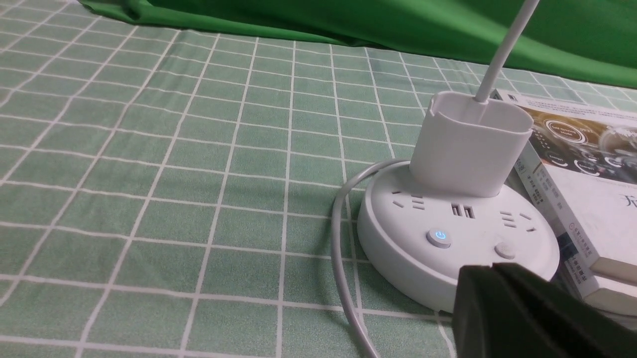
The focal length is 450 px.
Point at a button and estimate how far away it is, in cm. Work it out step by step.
Location: (436, 235)
Edge pixels: (427, 232), (450, 244)
Size in the image = sqrt((450 - 427)^2 + (244 - 232)^2) = 26 px
Real size: about 1.6 cm
Depth = focal length * real size / size in the image = 450 * 1.6 / 26 = 27.7 cm
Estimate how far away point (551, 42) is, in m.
0.624
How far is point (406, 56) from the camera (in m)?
0.626
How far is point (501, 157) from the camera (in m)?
0.308
